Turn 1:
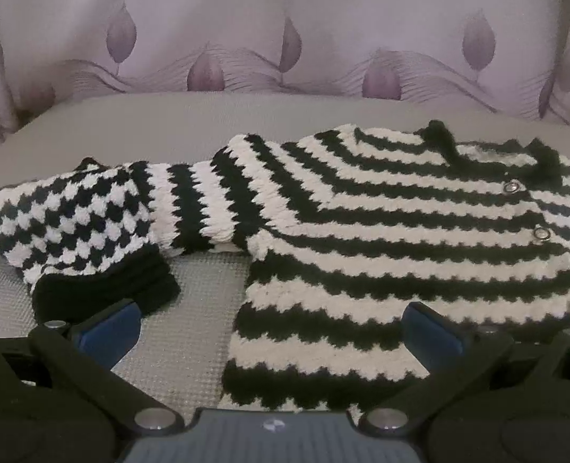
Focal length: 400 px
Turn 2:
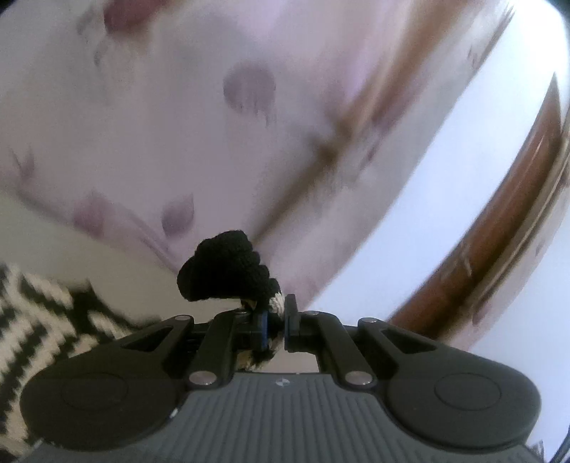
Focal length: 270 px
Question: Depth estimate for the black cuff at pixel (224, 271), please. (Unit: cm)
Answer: Measured from the camera, the black cuff at pixel (224, 271) is 11.3 cm away.

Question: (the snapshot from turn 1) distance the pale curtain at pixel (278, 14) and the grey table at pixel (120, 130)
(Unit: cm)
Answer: The pale curtain at pixel (278, 14) and the grey table at pixel (120, 130) sit about 25.2 cm from each other.

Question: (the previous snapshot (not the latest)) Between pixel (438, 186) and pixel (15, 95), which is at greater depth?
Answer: As for pixel (438, 186) and pixel (15, 95), the farther away is pixel (15, 95).

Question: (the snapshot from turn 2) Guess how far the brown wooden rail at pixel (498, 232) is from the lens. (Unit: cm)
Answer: The depth of the brown wooden rail at pixel (498, 232) is 83.2 cm.

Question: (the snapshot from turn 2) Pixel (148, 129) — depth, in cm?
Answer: Seen from the camera, pixel (148, 129) lies at a depth of 30.4 cm.

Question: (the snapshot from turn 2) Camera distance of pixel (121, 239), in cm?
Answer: In camera coordinates, pixel (121, 239) has a depth of 37.5 cm.

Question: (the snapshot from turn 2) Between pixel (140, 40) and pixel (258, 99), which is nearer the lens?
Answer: Of pixel (258, 99) and pixel (140, 40), the one in front from the camera's view is pixel (140, 40).

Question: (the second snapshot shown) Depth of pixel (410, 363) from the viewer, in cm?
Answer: The camera sees pixel (410, 363) at a depth of 6.2 cm.

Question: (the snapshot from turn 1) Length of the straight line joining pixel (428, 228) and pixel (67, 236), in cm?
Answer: In the real scene, pixel (428, 228) and pixel (67, 236) are separated by 25.8 cm, point to point.

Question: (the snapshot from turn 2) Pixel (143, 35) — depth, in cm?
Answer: Pixel (143, 35) sits 21.4 cm from the camera.

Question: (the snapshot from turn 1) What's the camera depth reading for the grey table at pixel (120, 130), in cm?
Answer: The grey table at pixel (120, 130) sits 44.3 cm from the camera.

